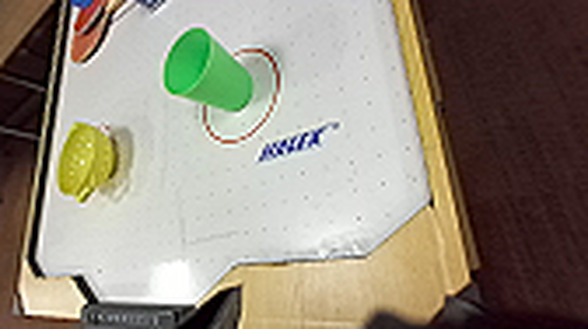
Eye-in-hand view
I'm curious how long the green cup is. I need it in m. Answer: about 0.099 m
Depth estimate for the green cup, please. I need it in m. Answer: about 0.316 m
Width of the green cup please. I need it in m. Answer: about 0.061 m
